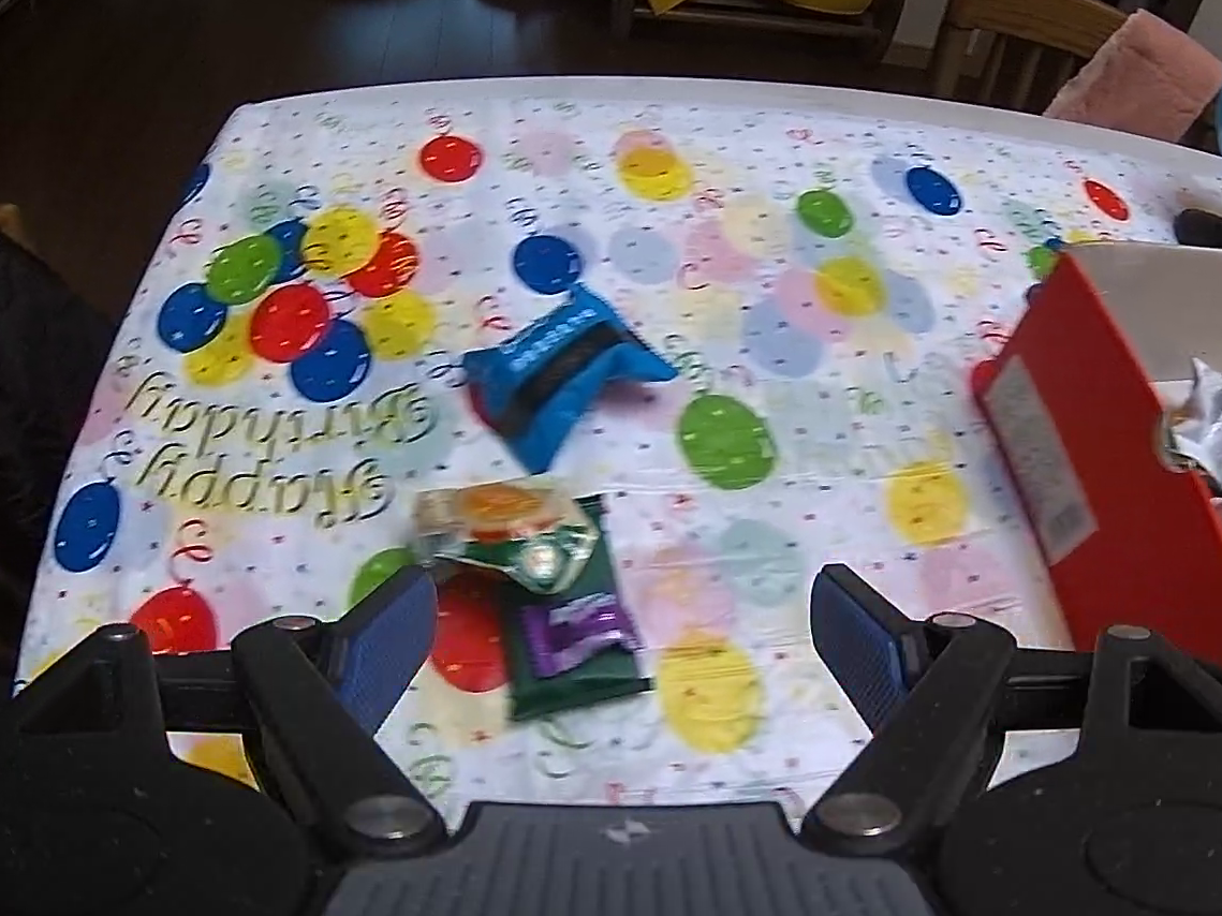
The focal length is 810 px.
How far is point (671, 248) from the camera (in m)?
0.443
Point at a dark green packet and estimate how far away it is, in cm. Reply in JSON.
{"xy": [574, 692], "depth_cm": 27.6}
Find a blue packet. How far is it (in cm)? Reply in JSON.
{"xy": [564, 371], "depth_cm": 33.6}
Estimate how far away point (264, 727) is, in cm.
7.5
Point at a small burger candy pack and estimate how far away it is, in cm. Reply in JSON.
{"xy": [495, 516], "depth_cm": 28.1}
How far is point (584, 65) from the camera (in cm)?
191.7
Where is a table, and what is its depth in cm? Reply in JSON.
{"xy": [849, 124], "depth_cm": 55.1}
